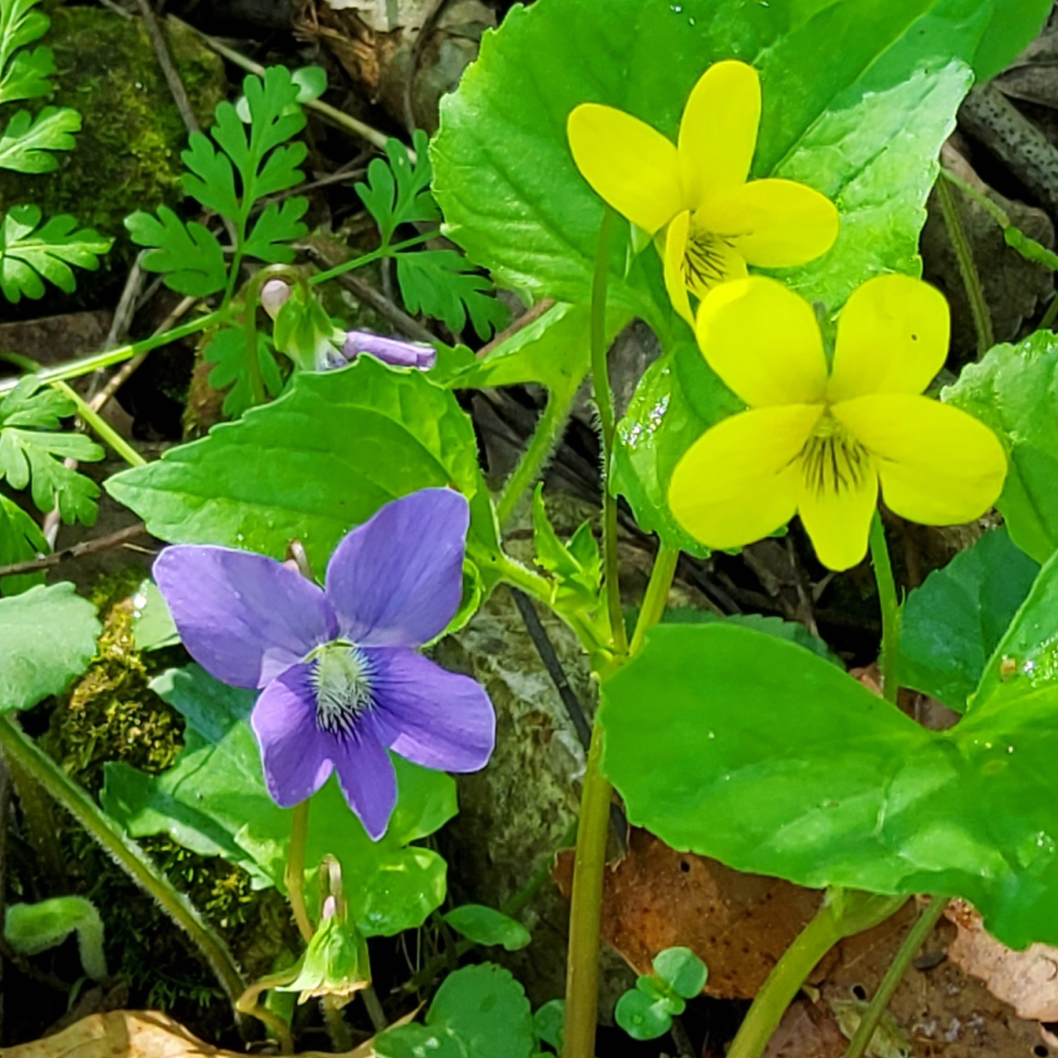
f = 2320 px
**How much is the distance from the green heart-shaped leaf near (650,62) to the purple violet flower near (343,653)?**
The distance is about 0.049m.

**Find the distance between the purple violet flower near (343,653) and the camera.**
Around 0.164m.

**Let me know the depth of the green heart-shaped leaf near (650,62).**
Estimated at 0.172m.

**From the camera, how far is the yellow violet flower near (831,420)?**
I'd say 0.153m.

